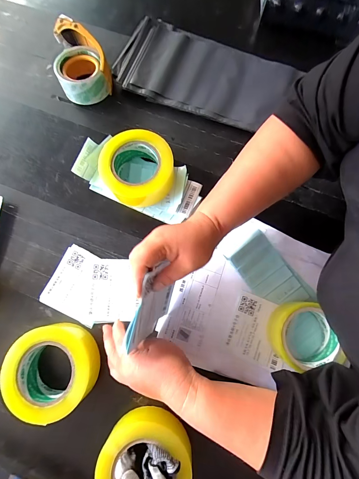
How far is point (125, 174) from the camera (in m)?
0.410
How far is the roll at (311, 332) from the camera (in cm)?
37.1
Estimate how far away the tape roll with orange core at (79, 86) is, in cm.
48.8
